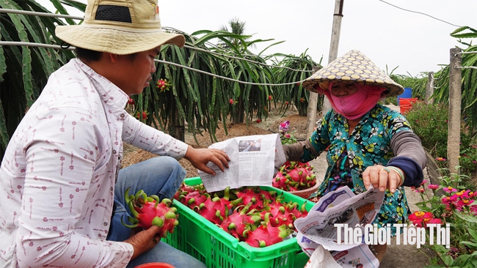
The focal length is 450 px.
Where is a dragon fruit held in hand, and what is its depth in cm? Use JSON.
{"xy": [150, 212], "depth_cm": 132.1}
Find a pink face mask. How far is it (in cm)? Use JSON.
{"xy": [356, 101], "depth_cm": 159.3}
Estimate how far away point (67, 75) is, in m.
1.13
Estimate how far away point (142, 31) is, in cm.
117.4
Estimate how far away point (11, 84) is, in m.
1.64
